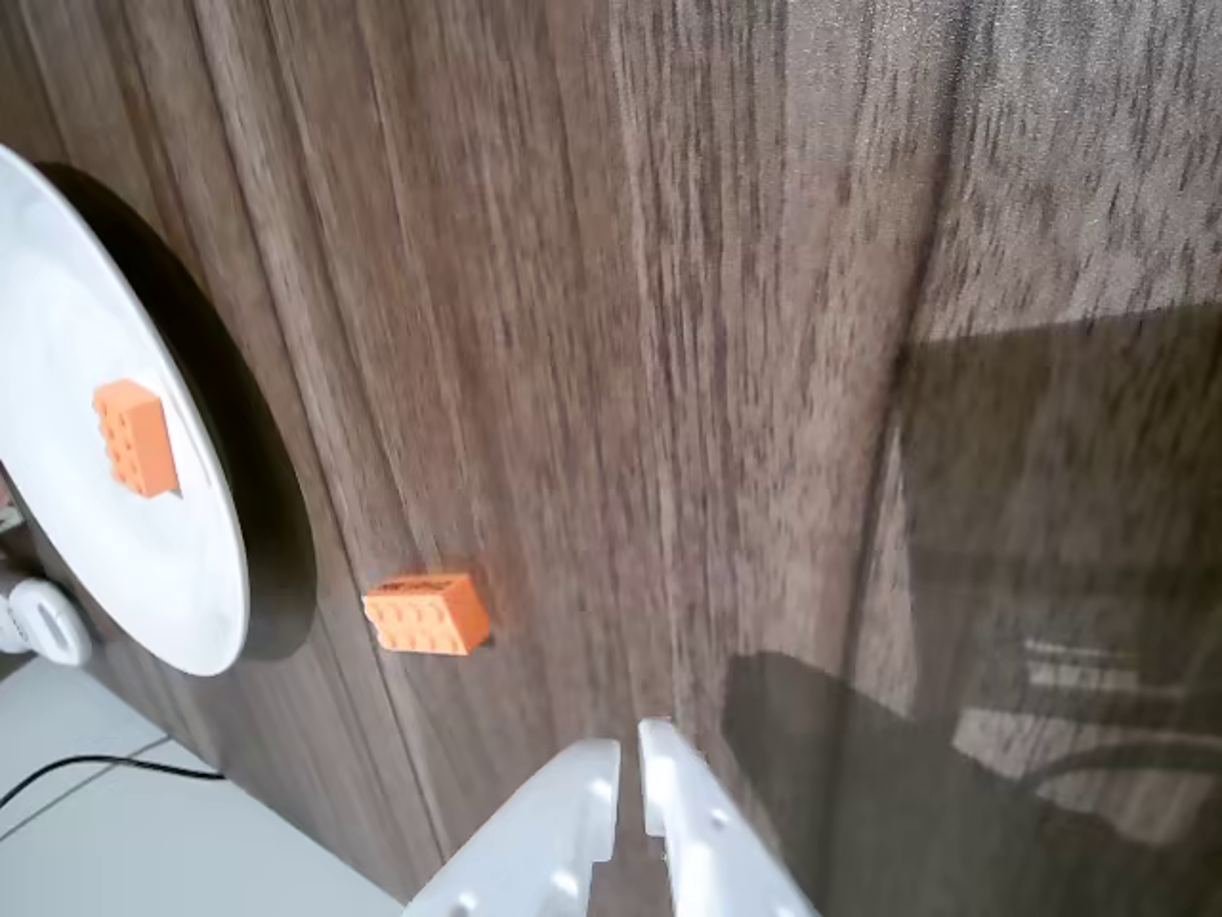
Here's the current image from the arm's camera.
* **width (the block at [128, 409]):** 21 mm
* **physical length of the block at [128, 409]:** 37 mm
